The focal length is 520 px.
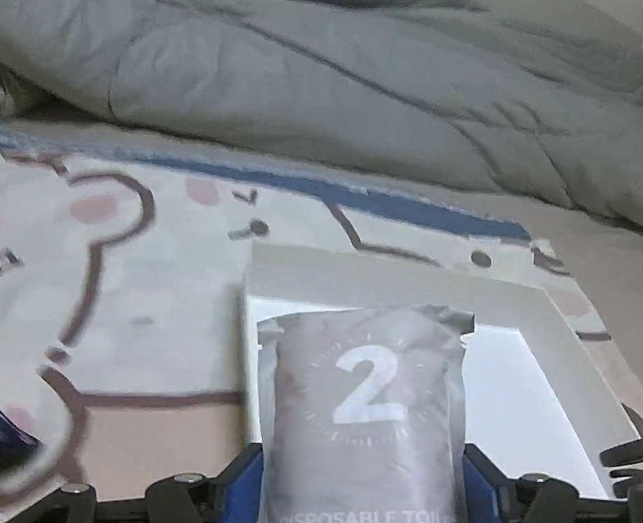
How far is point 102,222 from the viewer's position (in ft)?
1.375

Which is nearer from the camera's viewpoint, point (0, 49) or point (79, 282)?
point (79, 282)

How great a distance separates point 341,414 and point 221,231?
0.340 meters

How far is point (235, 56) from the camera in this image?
65.9 cm

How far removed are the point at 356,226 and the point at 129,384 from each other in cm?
29.1

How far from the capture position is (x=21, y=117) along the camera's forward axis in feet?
2.049

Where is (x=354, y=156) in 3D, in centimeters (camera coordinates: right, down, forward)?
(4.3, -14.2, 69.4)

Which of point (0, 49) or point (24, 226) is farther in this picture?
point (0, 49)

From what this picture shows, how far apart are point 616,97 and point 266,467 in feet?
3.819

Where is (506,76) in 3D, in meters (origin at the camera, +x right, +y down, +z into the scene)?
(0.294, -0.313, 0.778)

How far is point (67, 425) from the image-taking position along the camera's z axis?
0.265 metres

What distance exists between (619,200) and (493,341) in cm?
55.7

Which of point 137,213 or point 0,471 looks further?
point 137,213

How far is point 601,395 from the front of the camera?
35.7 cm

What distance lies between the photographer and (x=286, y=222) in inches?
19.20

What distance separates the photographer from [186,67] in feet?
2.063

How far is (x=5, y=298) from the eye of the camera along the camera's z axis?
334 millimetres

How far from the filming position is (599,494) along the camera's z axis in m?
0.318

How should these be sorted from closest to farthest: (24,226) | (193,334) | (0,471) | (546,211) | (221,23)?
(0,471), (193,334), (24,226), (221,23), (546,211)

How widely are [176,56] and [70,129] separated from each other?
0.546ft

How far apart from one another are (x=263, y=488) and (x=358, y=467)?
0.028 meters

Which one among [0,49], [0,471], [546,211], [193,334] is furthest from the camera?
[546,211]

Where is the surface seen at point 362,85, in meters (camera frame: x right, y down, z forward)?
(0.054, -0.248, 0.700)
